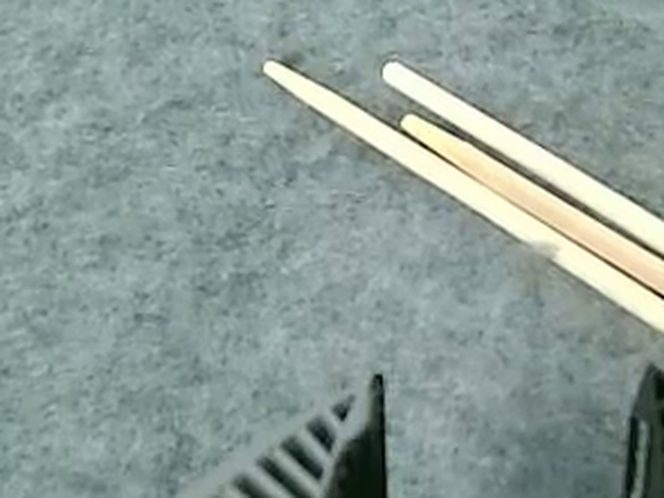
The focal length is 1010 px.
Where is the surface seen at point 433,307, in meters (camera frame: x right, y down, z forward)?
(0.020, 0.012, 0.205)

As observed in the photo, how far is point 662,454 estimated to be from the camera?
10.6 cm

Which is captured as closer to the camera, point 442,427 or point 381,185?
point 442,427

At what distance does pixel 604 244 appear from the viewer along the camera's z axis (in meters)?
0.20

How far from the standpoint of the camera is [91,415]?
21.3 cm

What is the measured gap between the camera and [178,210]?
0.763ft

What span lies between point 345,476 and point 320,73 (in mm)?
149

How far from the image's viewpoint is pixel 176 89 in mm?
251

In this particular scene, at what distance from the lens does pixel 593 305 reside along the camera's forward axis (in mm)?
197

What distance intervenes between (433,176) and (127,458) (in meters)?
0.08

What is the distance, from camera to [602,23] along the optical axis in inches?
9.08

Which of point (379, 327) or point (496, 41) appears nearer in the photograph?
point (379, 327)

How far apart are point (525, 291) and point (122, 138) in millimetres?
104

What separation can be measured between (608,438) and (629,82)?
0.08m

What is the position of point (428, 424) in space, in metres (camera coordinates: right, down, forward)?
(0.018, 0.033, 0.194)

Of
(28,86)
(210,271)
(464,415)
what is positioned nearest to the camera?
(464,415)

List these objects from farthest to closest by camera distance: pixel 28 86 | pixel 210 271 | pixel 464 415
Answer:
pixel 28 86 → pixel 210 271 → pixel 464 415

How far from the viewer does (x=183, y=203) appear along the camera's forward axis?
233 mm

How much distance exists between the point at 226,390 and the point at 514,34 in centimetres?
10.5

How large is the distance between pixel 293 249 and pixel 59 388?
5.5cm

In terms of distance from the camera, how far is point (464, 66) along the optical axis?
0.767 ft

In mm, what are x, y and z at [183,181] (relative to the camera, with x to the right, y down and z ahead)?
(-33, -15, 237)

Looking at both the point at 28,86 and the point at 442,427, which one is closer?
the point at 442,427
